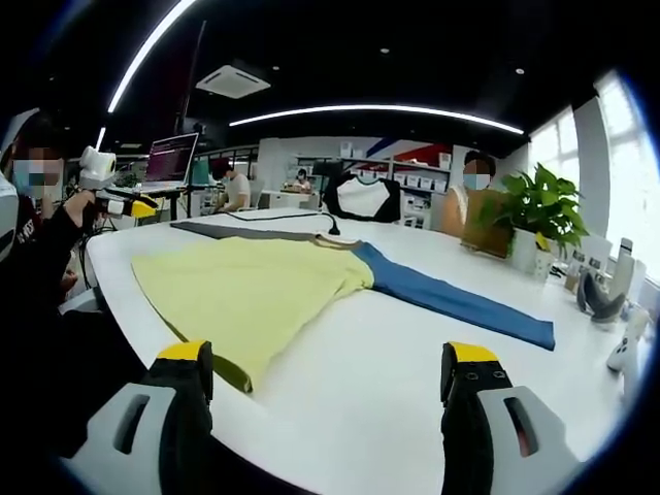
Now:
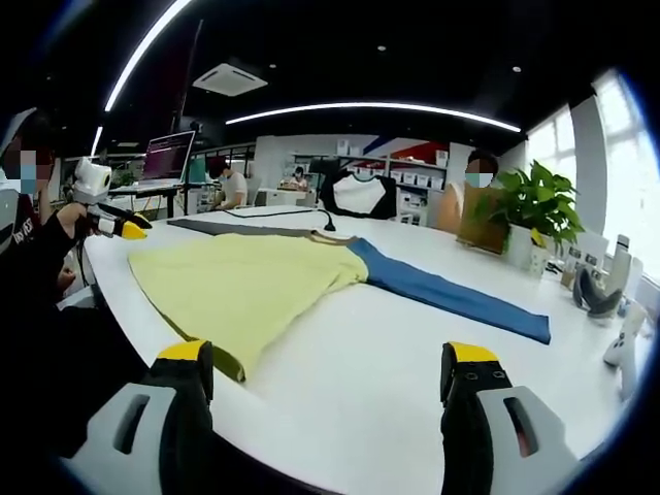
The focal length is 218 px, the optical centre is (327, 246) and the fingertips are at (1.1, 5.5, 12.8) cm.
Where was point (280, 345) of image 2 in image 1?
[287, 354]
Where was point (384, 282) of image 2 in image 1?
[389, 287]
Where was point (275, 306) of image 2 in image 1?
[282, 314]
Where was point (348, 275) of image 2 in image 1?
[353, 281]
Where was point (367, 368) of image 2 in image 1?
[374, 377]
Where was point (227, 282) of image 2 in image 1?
[232, 287]
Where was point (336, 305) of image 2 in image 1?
[343, 312]
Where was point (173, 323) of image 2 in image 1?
[177, 331]
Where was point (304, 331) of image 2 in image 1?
[311, 339]
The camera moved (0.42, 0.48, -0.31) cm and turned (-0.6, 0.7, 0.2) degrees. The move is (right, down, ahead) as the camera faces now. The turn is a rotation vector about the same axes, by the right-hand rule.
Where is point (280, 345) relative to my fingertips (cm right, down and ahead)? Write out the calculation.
Same point in image 1: (287, 354)
Lens distortion: small
Without the rotation = (287, 354) rotated by (0.6, -0.7, -0.2) degrees = (285, 352)
Shift in y = 352 - 345 = 7 px, too small to triangulate
Depth ≈ 16.8 cm
Right of the camera ≈ -4.0 cm
Down from the camera ≈ 8.3 cm
Offset = (right, down, depth) - fingertips = (-4.0, 8.3, 16.8) - (1.1, 5.5, 12.8) = (-5.1, 2.8, 4.0) cm
Is that point where the fingertips would close? no
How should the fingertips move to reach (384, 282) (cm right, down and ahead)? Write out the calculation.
Same point in image 1: (389, 287)
Lens distortion: small
Without the rotation = (389, 287) rotated by (0.6, -0.7, -0.2) degrees = (386, 284)
Shift in x = 386 - 384 = 2 px, too small to triangulate
Depth ≈ 30.9 cm
Right of the camera ≈ 8.3 cm
Down from the camera ≈ 5.1 cm
Offset = (right, down, depth) - fingertips = (8.3, 5.1, 30.9) - (1.1, 5.5, 12.8) = (7.2, -0.4, 18.1) cm
Is that point where the fingertips would close? no
